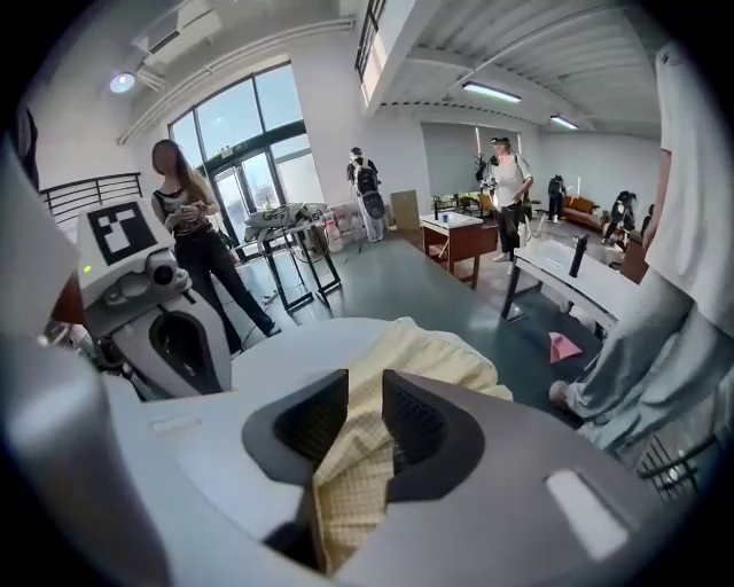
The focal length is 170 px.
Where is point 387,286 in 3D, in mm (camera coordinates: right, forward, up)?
(205, 1743, -7)

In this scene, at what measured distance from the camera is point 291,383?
233mm

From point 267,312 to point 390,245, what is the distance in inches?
79.60

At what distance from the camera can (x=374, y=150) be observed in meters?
3.14

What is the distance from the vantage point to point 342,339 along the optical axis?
0.975 feet

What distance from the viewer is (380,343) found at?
0.888 feet

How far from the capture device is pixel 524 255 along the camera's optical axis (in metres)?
0.77

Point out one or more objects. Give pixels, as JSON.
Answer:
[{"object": "fabric", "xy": [351, 470]}]

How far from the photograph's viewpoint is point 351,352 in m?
0.27

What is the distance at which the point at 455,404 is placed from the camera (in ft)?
0.20

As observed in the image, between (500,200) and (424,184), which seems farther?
(424,184)

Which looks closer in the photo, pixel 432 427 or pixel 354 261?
pixel 432 427

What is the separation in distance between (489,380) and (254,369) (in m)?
0.38

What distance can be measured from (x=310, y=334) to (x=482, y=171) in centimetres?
504.7

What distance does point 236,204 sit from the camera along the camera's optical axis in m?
3.38

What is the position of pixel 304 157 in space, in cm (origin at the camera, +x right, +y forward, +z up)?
(-137.2, 319.2, 281.4)

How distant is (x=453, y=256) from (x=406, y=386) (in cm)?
180.2

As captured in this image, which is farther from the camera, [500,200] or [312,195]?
[312,195]
